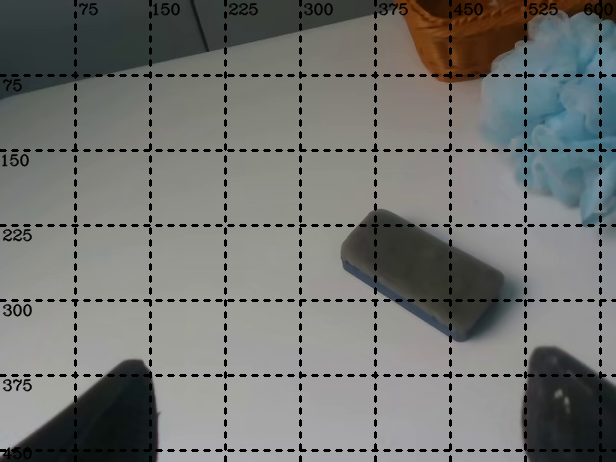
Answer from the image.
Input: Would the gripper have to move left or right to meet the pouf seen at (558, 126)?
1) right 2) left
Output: 1)
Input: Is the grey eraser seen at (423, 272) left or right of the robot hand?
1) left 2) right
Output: 2)
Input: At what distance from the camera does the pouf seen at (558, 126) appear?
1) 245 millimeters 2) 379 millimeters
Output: 2)
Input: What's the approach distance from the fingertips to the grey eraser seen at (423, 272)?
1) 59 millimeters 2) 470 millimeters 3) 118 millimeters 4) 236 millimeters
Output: 4)
